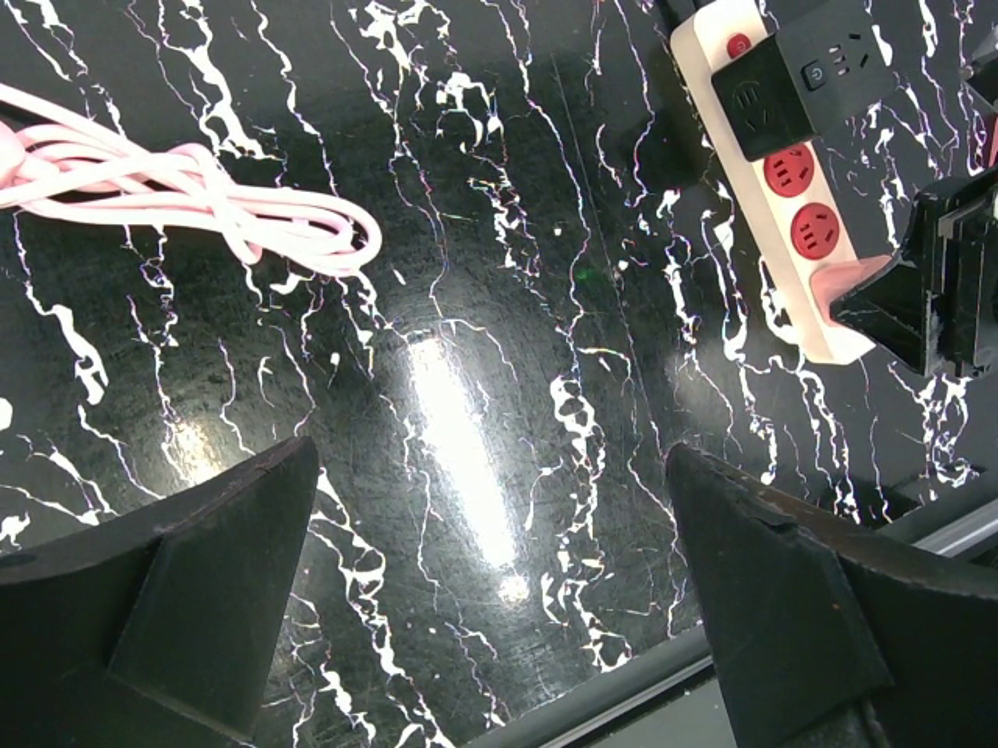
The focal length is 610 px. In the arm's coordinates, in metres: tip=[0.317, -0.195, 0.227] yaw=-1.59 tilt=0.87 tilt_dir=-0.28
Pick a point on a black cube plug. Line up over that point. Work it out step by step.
Black cube plug: at (816, 74)
Where the gripper would land: (387, 400)
Error right in the picture ≈ 0.210 m
Error up in the picture ≈ 0.178 m
Picture right, in the arm's axes = (cos(yaw), sin(yaw)) = (cos(-1.59), sin(-1.59)) = (-0.019, -1.000)
Picture up, in the arm's axes = (-sin(yaw), cos(yaw)) = (1.000, -0.019)
Move = error right · picture right + error up · picture up = 0.210 · (-0.019, -1.000) + 0.178 · (1.000, -0.019) = (0.174, -0.213) m
Goal = tip + move = (0.317, -0.195) + (0.174, -0.213) = (0.491, -0.408) m
Distance to move = √(0.174² + (-0.213)²) = 0.275 m
Already lined up (within 0.02 m)? 0.275 ≥ 0.02, so no
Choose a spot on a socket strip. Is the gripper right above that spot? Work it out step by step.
Socket strip: at (705, 42)
Where the gripper would land: (387, 400)
Error right in the picture ≈ 0.184 m
Error up in the picture ≈ 0.219 m
Picture right, in the arm's axes = (cos(yaw), sin(yaw)) = (cos(-1.59), sin(-1.59)) = (-0.019, -1.000)
Picture up, in the arm's axes = (-sin(yaw), cos(yaw)) = (1.000, -0.019)
Move = error right · picture right + error up · picture up = 0.184 · (-0.019, -1.000) + 0.219 · (1.000, -0.019) = (0.216, -0.188) m
Goal = tip + move = (0.317, -0.195) + (0.216, -0.188) = (0.533, -0.383) m
Distance to move = √(0.216² + (-0.188)²) = 0.286 m
Lined up (within 0.02 m)? 0.286 ≥ 0.02, so no
